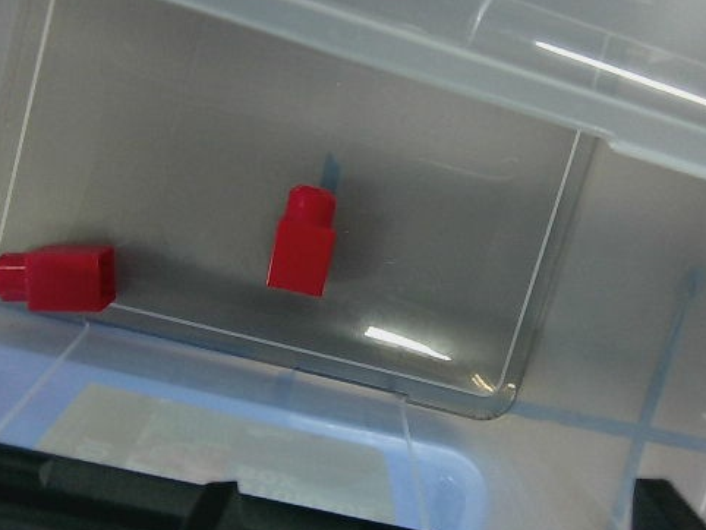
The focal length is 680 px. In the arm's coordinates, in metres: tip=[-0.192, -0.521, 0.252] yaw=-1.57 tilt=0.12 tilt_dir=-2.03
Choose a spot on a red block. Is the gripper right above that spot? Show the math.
Red block: at (59, 280)
Spot straight below the gripper: (364, 279)
Gap right in the image ≈ -0.158 m
Gap up in the image ≈ 0.013 m
Image right, in the arm's axes = (cos(yaw), sin(yaw)) = (cos(-1.57), sin(-1.57)) = (0.001, -1.000)
Image up, in the arm's axes = (-sin(yaw), cos(yaw)) = (1.000, 0.001)
Move = gap right · image right + gap up · image up = -0.158 · (0.001, -1.000) + 0.013 · (1.000, 0.001) = (0.013, 0.158) m
Goal = tip + move = (-0.192, -0.521) + (0.013, 0.158) = (-0.179, -0.363) m
Distance to move = √(0.013² + 0.158²) = 0.159 m
Lined up (within 0.02 m)? 0.159 ≥ 0.02, so no
